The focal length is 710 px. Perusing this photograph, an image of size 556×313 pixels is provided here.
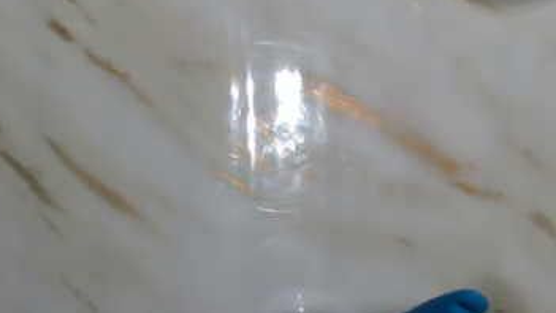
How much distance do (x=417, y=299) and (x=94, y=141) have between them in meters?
0.211

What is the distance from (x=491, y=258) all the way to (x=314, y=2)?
18.1 centimetres

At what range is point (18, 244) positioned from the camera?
41.7cm

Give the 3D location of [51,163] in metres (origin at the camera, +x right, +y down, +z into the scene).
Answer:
(-0.135, 0.004, 0.421)

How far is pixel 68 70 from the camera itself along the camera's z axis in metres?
0.426

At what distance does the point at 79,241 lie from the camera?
1.368ft

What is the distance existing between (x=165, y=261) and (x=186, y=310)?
0.103 ft

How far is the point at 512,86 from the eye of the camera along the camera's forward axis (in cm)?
42.4

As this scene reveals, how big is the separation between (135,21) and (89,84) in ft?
0.152

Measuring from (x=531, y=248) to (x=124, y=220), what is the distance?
23.6cm

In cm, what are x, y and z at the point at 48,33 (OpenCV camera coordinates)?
(-13.7, -7.3, 42.7)

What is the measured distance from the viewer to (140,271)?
0.415 m

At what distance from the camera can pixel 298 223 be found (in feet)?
1.371

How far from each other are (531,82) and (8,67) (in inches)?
12.04

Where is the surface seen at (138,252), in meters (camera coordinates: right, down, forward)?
(-0.082, 0.056, 0.416)

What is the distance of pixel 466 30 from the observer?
427 mm

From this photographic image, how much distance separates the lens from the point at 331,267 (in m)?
0.416

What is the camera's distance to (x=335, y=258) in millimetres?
416
